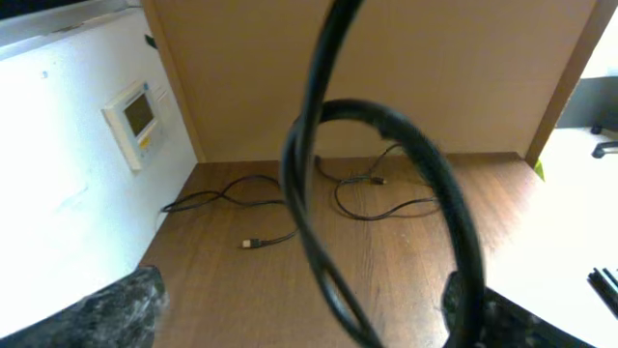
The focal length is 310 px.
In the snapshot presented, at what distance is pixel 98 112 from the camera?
48.0cm

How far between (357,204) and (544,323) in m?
0.59

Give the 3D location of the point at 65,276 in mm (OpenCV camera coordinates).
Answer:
(-325, 136, 413)

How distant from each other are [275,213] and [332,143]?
23.9 centimetres

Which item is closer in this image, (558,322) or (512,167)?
(558,322)

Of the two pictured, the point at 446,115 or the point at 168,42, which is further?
the point at 446,115

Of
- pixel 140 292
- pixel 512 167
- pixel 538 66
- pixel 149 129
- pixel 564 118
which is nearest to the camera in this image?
pixel 140 292

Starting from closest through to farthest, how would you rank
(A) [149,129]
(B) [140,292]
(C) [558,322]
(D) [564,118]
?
(B) [140,292]
(C) [558,322]
(A) [149,129]
(D) [564,118]

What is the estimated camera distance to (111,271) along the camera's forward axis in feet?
1.64

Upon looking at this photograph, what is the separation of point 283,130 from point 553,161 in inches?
86.86

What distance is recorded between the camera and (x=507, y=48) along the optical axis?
0.62 metres

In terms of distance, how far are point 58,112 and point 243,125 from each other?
39.8 centimetres

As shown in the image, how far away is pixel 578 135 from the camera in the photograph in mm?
2366

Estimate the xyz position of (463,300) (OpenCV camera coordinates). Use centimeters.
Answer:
(4.1, 3.4, 8.4)

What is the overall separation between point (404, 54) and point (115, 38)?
535mm

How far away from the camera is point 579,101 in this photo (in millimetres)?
2337

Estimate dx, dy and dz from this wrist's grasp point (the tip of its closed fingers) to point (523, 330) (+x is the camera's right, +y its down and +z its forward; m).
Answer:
(0.045, -0.002, -0.031)

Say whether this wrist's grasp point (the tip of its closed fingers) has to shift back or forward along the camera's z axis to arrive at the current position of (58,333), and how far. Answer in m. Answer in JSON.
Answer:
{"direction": "back", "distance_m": 0.038}

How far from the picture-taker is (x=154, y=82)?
0.64m

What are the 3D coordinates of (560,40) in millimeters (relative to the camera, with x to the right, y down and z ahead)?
(487, -261, 602)

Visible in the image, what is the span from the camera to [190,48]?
0.67m

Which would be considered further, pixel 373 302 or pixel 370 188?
pixel 370 188

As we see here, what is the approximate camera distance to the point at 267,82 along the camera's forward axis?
699 millimetres

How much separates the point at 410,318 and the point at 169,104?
0.62m

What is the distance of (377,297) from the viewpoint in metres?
0.48

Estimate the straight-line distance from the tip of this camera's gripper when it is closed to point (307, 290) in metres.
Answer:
0.43

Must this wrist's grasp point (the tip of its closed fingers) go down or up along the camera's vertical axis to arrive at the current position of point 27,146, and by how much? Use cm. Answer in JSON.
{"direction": "up", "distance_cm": 6.7}
